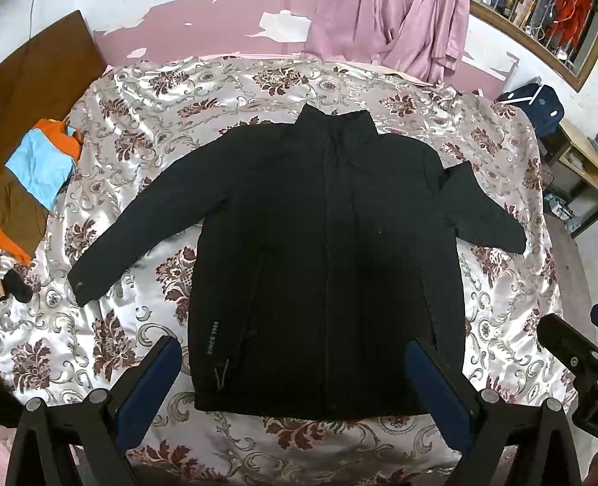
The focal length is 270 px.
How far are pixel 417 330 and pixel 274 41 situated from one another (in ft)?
4.054

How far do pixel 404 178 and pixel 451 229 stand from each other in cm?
15.7

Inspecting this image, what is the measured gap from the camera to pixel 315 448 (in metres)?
0.369

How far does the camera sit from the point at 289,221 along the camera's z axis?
512 mm

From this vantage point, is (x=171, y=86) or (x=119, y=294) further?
(x=171, y=86)

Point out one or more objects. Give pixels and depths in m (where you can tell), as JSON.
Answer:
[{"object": "wooden headboard", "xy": [14, 90]}, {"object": "black zip-up jacket", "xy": [320, 256], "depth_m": 0.492}, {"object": "shiny floral cover", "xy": [132, 168], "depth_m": 0.657}]

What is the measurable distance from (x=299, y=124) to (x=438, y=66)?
2.784 feet

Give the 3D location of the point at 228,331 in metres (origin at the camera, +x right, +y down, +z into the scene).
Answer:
(-0.111, 0.138, 0.398)

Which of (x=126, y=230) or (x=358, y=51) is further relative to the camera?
(x=358, y=51)

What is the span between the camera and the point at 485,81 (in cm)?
92.3

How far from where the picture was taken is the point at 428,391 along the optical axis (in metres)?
0.082

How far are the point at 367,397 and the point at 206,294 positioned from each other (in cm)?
31.8

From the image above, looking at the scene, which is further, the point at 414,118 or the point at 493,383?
the point at 414,118

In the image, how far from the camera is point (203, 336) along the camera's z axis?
1.282ft

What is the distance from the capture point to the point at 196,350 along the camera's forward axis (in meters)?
0.387

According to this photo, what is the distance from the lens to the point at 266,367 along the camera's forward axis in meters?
0.389

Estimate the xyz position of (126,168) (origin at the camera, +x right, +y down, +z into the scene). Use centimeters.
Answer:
(-51.5, -23.4, 66.4)

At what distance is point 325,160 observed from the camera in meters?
0.611
